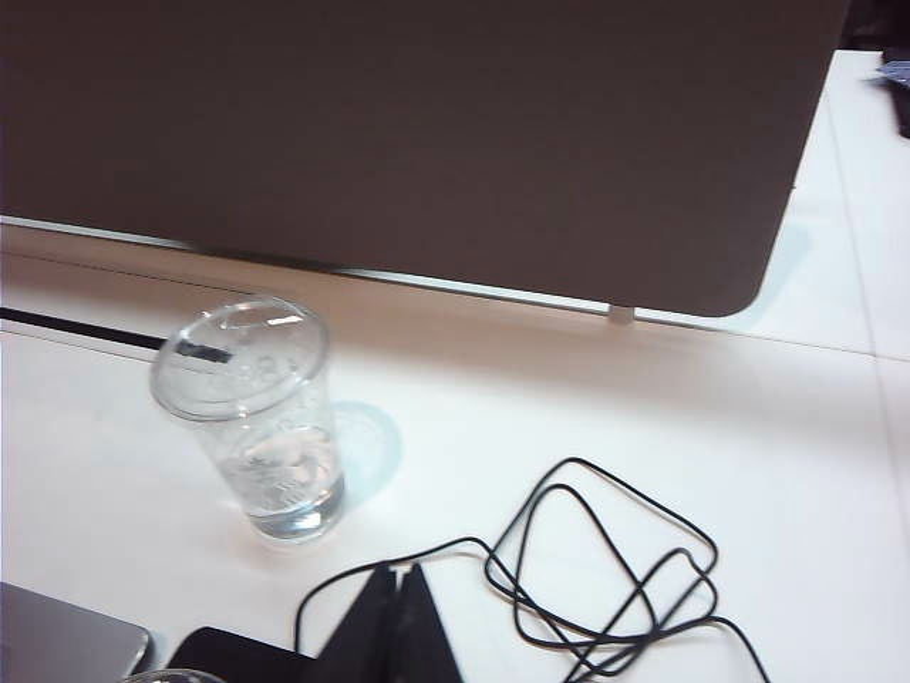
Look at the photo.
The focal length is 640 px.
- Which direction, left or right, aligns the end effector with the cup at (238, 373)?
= left
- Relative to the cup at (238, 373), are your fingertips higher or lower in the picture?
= lower
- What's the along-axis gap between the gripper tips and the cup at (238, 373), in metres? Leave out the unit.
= 0.219
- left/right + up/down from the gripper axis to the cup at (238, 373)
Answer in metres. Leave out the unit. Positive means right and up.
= -0.115, -0.113
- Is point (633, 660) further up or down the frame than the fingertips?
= down
